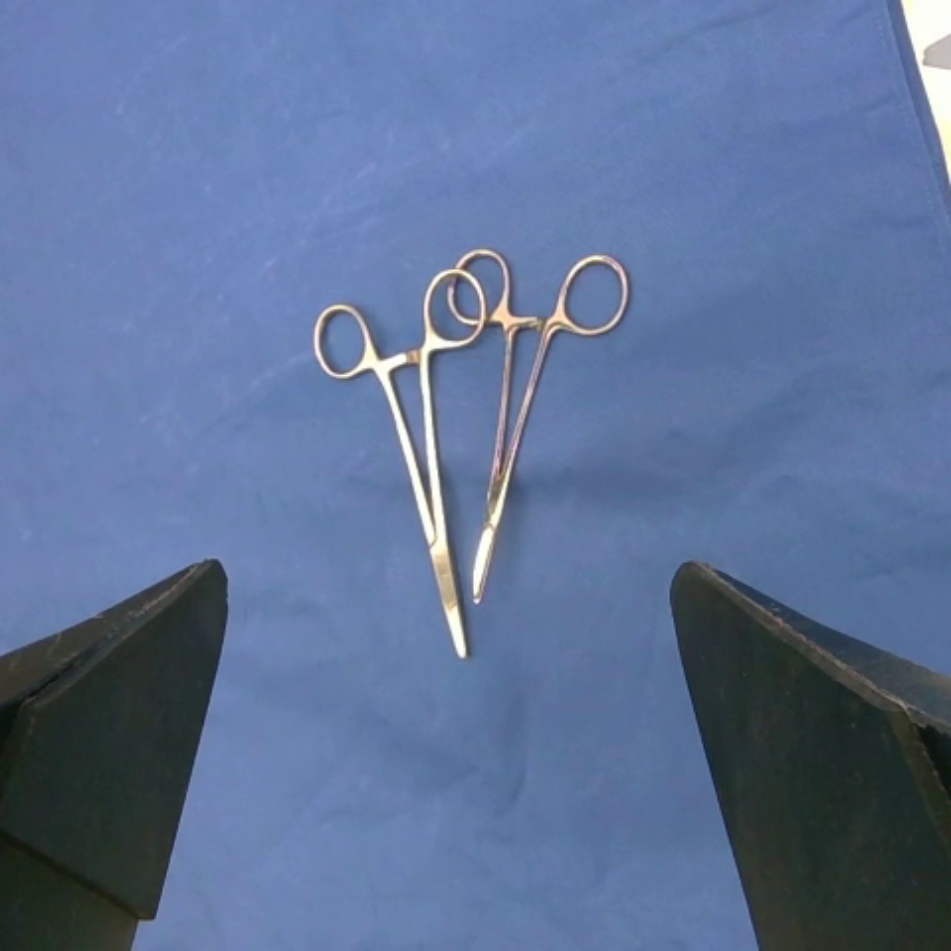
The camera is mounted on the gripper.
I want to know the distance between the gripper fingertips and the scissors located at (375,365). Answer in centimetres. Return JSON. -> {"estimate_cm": 16.1}
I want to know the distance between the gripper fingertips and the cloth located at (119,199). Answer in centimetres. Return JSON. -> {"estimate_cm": 27.5}
